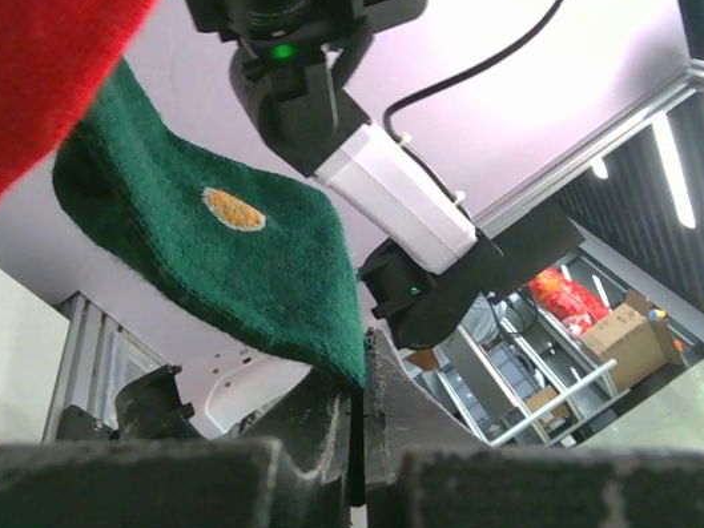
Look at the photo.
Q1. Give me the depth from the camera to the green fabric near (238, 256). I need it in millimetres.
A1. 103

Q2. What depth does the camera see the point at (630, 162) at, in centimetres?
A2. 381.0

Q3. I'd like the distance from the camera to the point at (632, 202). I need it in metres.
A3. 4.066

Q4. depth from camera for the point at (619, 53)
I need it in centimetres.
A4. 82.0

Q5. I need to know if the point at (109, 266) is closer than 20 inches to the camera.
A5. No.

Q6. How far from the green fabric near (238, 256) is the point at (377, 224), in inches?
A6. 13.5

